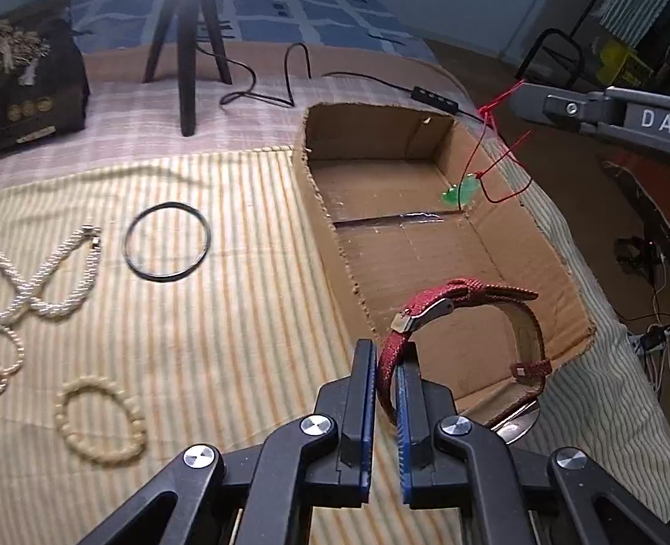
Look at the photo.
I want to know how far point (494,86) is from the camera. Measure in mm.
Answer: The camera is 1499 mm from point (494,86).
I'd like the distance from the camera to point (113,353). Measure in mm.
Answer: Depth: 210 mm.
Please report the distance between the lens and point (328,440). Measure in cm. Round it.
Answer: Roughly 8 cm.
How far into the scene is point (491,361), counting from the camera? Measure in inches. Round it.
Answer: That's 10 in.
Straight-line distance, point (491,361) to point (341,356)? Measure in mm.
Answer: About 116 mm, straight-line.
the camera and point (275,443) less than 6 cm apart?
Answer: no
